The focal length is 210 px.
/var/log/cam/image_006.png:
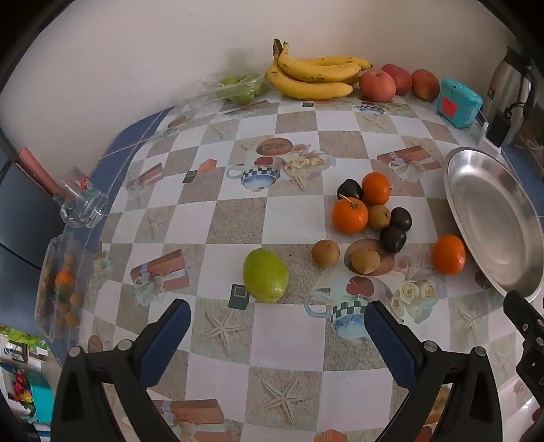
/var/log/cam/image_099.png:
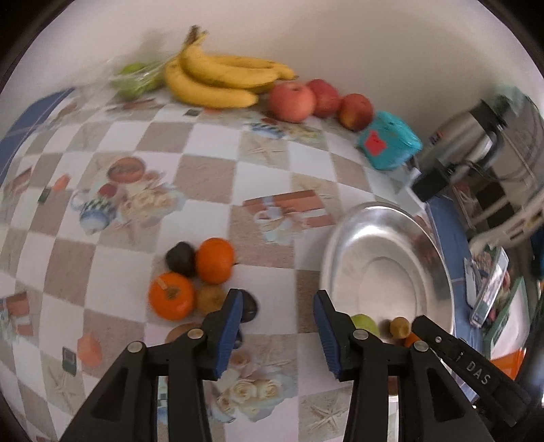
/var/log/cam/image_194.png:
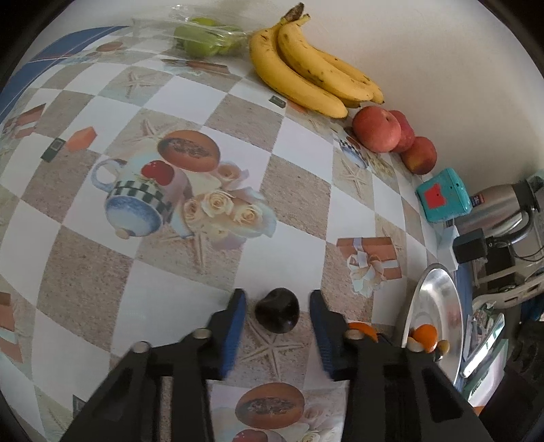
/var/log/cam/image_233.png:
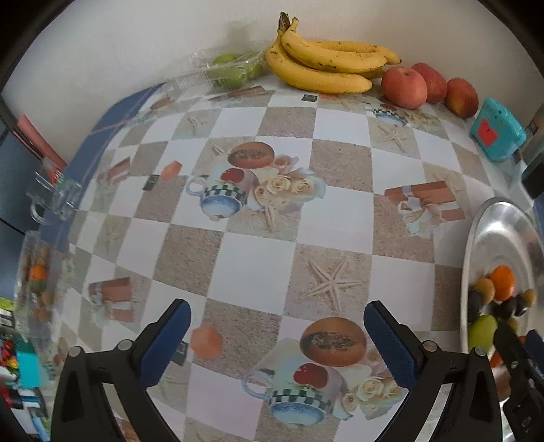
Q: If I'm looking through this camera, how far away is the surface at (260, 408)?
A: 12.8 centimetres
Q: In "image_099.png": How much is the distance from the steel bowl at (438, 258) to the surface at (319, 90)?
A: 33.4 centimetres
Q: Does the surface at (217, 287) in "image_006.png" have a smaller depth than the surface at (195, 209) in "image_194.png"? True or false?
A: false
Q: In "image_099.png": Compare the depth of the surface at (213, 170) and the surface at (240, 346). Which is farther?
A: the surface at (213, 170)
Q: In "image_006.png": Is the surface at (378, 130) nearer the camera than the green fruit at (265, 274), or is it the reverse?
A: the green fruit at (265, 274)
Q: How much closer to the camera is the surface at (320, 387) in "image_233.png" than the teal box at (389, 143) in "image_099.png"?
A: 14.1 centimetres
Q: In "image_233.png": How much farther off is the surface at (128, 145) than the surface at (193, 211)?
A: 6.4 centimetres
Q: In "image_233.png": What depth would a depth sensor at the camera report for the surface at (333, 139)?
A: 20.8 centimetres
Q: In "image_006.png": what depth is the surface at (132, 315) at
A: 20.7 centimetres
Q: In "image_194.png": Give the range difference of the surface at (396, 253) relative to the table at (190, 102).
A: 6.1 centimetres
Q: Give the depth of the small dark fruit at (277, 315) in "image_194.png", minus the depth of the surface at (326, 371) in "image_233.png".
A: -2.0 centimetres
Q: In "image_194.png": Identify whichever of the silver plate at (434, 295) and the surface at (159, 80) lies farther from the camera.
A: the silver plate at (434, 295)
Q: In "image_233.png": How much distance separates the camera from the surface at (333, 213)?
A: 18.0 centimetres
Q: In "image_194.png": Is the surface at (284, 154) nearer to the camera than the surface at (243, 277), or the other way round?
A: the surface at (243, 277)
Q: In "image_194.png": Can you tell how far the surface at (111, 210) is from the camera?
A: 10.5 centimetres
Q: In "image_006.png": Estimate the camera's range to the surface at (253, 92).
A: 34.5 centimetres
